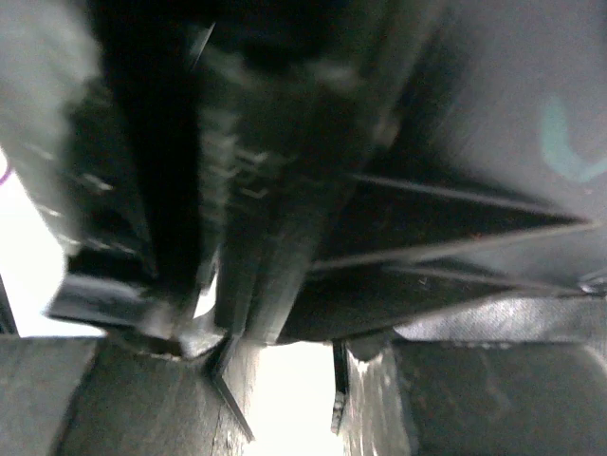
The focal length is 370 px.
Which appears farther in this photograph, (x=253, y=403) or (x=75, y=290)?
(x=253, y=403)

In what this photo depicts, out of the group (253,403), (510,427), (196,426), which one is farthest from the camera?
(253,403)

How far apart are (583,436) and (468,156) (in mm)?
27

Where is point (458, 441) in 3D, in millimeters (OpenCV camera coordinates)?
(11, 17, 29)

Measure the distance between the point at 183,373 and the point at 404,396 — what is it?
0.087 ft

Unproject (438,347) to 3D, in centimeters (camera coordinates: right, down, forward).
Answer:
(1.1, 1.1, 3.3)

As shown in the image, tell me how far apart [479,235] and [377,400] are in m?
0.029

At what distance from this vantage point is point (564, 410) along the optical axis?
30mm

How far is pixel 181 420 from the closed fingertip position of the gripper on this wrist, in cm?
10.6

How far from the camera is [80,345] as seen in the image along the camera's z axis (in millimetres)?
34

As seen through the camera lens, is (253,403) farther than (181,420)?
Yes

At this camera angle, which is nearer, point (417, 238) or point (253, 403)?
point (417, 238)

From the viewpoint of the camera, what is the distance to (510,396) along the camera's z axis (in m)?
0.030

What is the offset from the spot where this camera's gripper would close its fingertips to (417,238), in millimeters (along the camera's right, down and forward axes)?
(20, -17, -100)

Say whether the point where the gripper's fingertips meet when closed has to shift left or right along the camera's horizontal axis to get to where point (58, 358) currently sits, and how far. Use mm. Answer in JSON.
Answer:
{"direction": "left", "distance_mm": 17}

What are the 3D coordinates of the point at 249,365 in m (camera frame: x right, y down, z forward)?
(-0.012, 0.026, 0.071)

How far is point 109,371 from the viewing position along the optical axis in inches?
1.26

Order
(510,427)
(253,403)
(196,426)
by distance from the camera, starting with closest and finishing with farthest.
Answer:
1. (510,427)
2. (196,426)
3. (253,403)

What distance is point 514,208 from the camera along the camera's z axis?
48mm

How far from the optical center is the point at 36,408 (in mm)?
30

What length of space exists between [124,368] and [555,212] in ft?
0.173

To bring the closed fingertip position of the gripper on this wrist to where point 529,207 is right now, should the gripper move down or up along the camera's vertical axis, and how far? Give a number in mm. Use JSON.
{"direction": "up", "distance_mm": 21}

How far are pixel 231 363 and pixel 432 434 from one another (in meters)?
0.036

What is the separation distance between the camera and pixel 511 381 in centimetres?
3.1

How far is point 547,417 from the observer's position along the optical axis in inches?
1.16

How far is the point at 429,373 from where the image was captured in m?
0.032
